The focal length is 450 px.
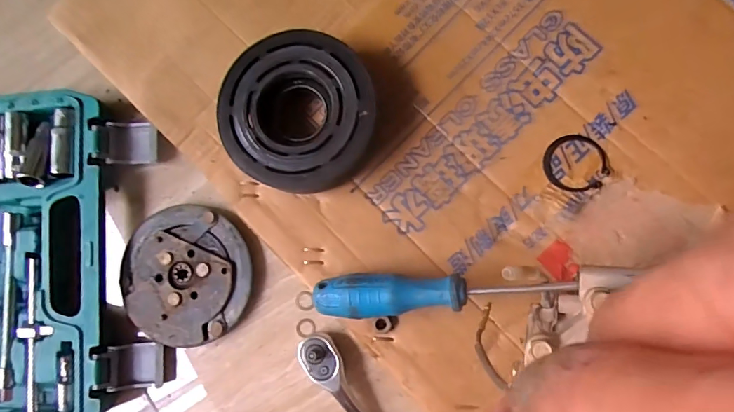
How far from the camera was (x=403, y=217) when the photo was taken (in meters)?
0.311

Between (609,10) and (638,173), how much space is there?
0.109 metres

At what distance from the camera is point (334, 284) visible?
0.937 ft

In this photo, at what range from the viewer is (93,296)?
0.319m

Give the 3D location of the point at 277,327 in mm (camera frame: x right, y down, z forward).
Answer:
(-64, 87, 325)

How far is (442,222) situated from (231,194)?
150mm

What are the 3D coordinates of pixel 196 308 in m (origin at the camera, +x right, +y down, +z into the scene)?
(-0.121, 0.073, 0.323)

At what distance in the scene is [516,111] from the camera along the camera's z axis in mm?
305

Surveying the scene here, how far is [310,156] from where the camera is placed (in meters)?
0.285

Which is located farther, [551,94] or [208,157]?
[208,157]

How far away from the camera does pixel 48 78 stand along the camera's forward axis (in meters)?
0.365

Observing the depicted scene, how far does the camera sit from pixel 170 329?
0.324 metres

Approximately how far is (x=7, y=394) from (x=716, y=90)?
0.519 metres

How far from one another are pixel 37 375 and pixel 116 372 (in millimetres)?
54

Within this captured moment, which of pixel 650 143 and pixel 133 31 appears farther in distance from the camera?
pixel 133 31

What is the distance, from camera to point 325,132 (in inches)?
11.32

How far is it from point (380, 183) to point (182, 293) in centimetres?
16.2

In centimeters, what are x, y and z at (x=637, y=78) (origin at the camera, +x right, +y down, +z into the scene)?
(17.5, -8.3, 29.4)

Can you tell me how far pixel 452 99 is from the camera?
0.312 meters

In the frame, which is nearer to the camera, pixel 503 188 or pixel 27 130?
pixel 503 188

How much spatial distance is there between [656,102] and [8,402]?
0.491 m
